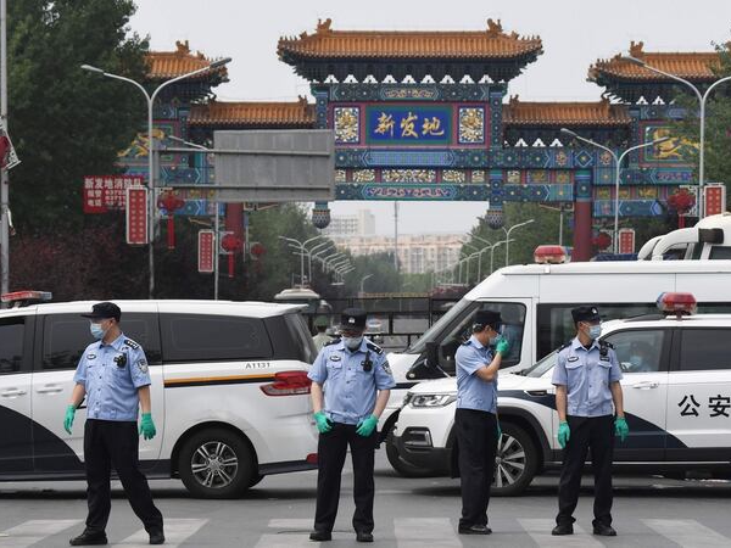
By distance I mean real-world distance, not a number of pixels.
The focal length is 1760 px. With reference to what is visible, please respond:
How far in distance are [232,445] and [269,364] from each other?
0.81 meters

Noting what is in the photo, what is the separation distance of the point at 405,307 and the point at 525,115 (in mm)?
13868

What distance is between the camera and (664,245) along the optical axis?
25986 millimetres

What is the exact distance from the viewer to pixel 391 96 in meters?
66.6

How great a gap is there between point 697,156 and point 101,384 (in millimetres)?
53629

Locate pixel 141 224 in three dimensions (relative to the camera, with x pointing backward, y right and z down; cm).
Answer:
(-5564, -706, -156)

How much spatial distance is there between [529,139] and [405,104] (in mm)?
6353

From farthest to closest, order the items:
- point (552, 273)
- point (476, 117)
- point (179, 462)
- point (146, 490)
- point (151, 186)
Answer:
point (476, 117), point (151, 186), point (552, 273), point (179, 462), point (146, 490)

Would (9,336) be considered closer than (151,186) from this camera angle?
Yes

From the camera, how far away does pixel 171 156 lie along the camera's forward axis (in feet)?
227

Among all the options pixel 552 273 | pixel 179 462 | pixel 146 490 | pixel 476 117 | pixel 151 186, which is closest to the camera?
pixel 146 490

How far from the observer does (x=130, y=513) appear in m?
15.0

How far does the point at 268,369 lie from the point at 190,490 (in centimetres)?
134

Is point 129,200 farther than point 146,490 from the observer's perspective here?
Yes

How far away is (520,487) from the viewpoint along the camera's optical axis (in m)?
16.3

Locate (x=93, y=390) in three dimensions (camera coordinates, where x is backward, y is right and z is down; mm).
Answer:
(-12444, -1922, 822)

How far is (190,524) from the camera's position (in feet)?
45.2

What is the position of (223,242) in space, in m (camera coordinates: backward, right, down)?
(-68.70, -5.54, -1.21)

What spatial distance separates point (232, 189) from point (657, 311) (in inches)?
817

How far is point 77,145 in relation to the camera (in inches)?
2379

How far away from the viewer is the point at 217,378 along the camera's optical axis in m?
15.9

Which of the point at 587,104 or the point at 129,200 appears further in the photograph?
the point at 587,104

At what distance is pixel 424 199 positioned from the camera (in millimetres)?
65592
